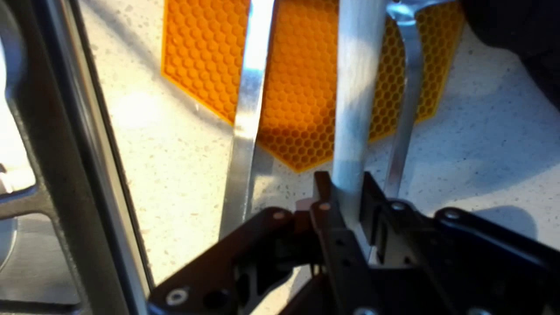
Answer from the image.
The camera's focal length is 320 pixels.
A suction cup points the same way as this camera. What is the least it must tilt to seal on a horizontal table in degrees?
Approximately 21°.

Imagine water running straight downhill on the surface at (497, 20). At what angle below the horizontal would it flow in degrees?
Approximately 53°.

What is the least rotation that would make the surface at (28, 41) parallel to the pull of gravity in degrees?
Approximately 26°.

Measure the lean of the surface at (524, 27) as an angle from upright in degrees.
Approximately 56°.

